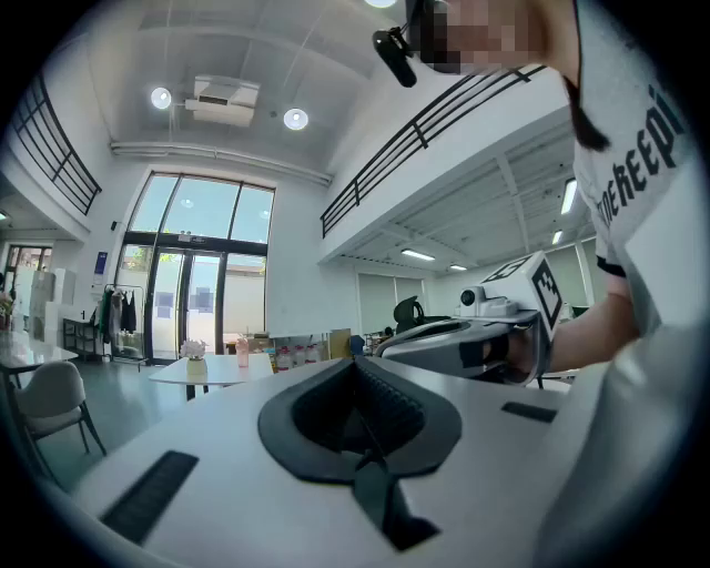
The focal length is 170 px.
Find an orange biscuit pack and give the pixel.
orange biscuit pack not found
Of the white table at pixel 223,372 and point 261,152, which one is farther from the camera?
point 261,152
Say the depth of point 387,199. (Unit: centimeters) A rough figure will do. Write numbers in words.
two hundred thirty-four centimetres
